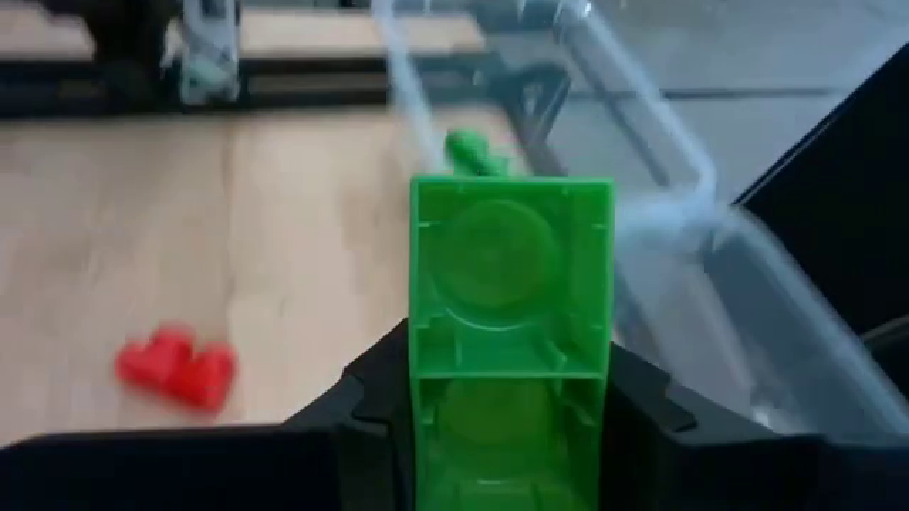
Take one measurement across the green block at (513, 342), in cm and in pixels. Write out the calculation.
Real size ≈ 3.1 cm
Opposite edges: (409, 342), (610, 342)
Size in pixels = 610 − 409 = 201 px
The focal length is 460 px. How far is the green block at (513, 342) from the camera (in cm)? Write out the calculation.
Distance = focal length × real size / size in pixels = 460 × 3.1 / 201 = 7.1 cm
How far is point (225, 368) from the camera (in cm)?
29.9
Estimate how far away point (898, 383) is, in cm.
105.6
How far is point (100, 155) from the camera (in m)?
0.395
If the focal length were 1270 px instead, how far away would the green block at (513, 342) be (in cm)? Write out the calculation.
Distance = focal length × real size / size in pixels = 1270 × 3.1 / 201 = 19.6 cm
